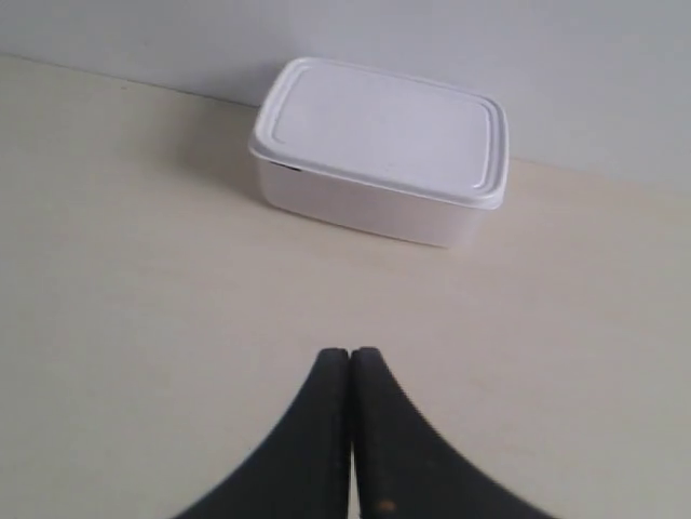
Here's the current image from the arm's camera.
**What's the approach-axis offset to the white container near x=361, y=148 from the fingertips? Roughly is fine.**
about 30 cm

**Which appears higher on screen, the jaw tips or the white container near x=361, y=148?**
the white container near x=361, y=148

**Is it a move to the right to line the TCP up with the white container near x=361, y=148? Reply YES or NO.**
YES

